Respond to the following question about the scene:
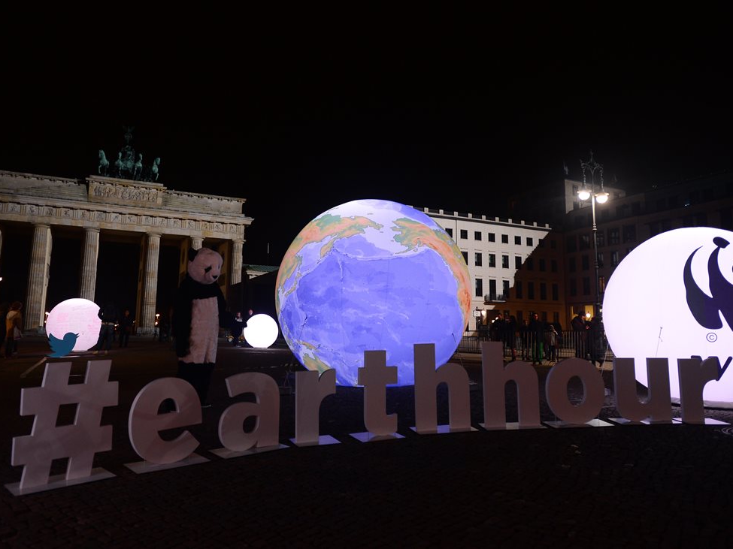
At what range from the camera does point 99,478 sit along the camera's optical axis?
423 cm

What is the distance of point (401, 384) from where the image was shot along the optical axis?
30.1 ft

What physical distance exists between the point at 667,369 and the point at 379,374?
3.96m

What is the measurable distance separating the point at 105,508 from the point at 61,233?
66074 mm

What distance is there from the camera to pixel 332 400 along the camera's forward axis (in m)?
8.63

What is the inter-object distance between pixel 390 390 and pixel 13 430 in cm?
597

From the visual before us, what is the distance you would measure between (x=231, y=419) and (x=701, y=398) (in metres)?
5.98

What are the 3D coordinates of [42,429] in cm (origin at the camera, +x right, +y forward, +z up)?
(-266, 408, -127)

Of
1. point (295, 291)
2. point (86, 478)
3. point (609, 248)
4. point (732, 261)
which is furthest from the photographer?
point (609, 248)

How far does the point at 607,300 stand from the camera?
317 inches

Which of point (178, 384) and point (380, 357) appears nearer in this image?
point (178, 384)

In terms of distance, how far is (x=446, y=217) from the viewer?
198ft

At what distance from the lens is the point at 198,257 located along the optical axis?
23.3 feet

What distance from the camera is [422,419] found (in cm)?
594

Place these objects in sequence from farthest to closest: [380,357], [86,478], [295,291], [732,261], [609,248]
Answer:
1. [609,248]
2. [295,291]
3. [732,261]
4. [380,357]
5. [86,478]

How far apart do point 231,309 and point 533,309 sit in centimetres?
3773

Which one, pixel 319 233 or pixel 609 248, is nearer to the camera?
pixel 319 233

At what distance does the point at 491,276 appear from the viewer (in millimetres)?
62130

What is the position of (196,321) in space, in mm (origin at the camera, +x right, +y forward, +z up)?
(-2406, 7009, -661)

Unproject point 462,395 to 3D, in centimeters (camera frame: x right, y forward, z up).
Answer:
(120, 610, -151)

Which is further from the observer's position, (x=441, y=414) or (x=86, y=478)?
(x=441, y=414)

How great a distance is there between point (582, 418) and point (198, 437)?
187 inches

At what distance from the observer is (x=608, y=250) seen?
2273 inches
